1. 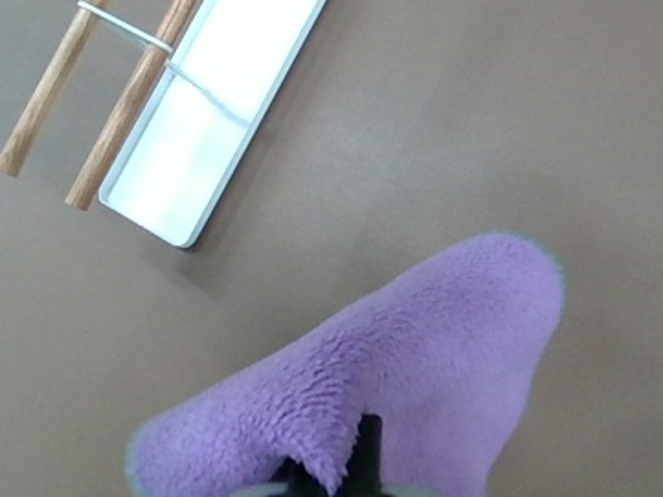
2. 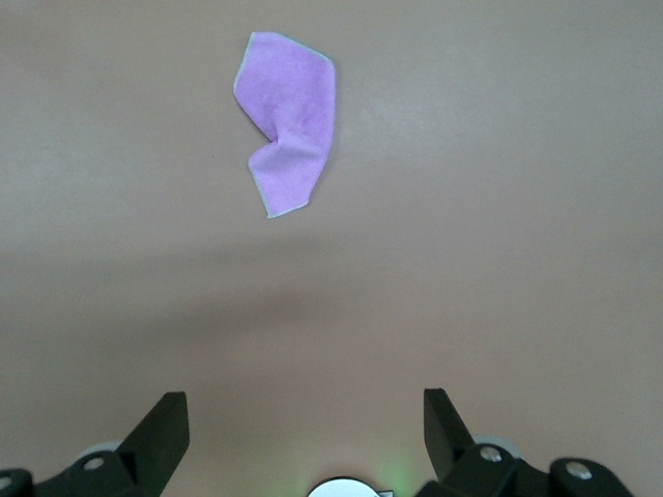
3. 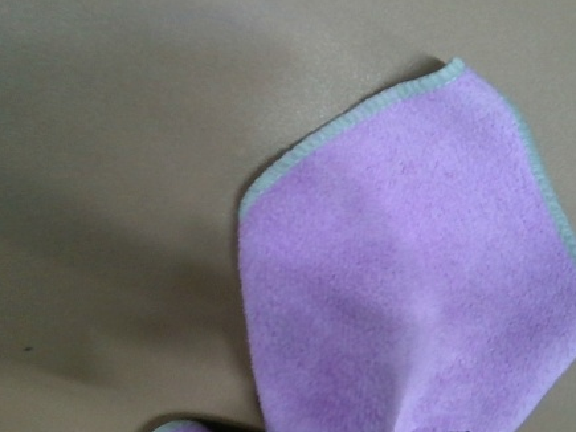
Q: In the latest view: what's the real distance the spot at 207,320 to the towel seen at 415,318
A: Best guess: 75 millimetres.
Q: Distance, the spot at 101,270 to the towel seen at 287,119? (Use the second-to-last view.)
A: It comes to 379 millimetres.
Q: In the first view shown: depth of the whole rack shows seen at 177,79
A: Estimated at 566 millimetres.
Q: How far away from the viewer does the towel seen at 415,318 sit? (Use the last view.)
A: That's 181 millimetres.
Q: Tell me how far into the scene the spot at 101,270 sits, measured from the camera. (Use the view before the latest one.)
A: 632 millimetres from the camera.
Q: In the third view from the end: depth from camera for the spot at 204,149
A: 541 millimetres from the camera.
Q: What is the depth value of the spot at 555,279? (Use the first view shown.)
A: The depth is 209 millimetres.
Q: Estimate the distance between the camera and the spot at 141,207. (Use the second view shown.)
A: Its depth is about 613 millimetres.
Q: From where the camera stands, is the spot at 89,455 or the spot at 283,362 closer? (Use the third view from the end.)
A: I'd say the spot at 283,362.
